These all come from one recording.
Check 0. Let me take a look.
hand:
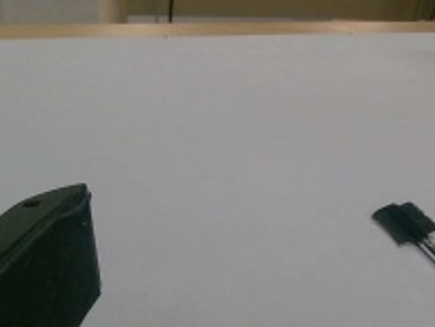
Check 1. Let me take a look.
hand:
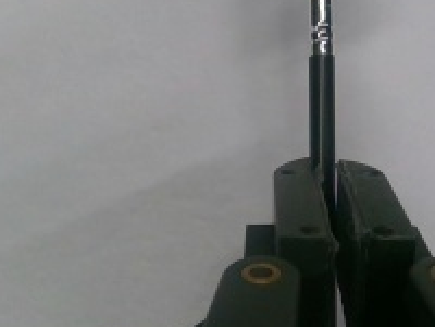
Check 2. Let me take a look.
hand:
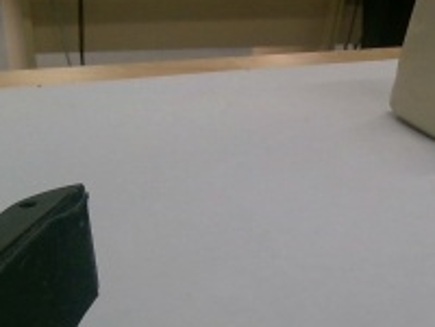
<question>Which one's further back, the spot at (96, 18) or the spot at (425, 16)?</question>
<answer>the spot at (96, 18)</answer>
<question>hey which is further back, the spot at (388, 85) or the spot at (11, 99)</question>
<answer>the spot at (388, 85)</answer>
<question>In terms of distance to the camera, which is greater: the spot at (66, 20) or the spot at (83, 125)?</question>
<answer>the spot at (66, 20)</answer>
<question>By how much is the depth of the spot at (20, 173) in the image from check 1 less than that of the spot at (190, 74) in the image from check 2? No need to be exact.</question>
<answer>32 cm</answer>
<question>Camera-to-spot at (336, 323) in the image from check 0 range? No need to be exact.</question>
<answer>about 18 cm</answer>
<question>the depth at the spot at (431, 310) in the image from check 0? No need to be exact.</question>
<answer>about 19 cm</answer>
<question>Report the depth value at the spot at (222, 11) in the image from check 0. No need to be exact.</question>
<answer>about 168 cm</answer>
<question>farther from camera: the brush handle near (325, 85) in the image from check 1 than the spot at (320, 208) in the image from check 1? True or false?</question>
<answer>true</answer>
